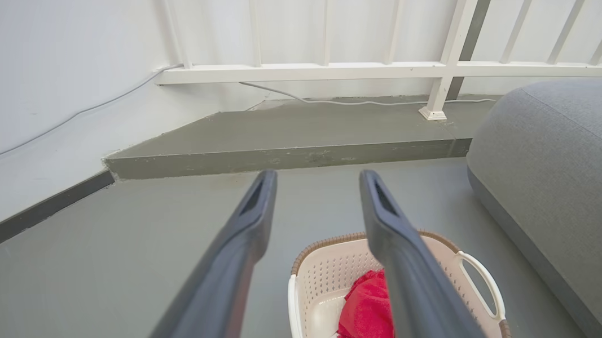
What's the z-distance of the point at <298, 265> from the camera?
About 16.7 in
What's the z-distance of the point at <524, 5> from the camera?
About 29.2 in
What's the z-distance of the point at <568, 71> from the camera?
About 33.0 in
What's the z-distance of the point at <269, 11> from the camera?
About 34.5 in
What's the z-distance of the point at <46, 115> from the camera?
About 23.1 in
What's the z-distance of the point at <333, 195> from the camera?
About 29.0 in
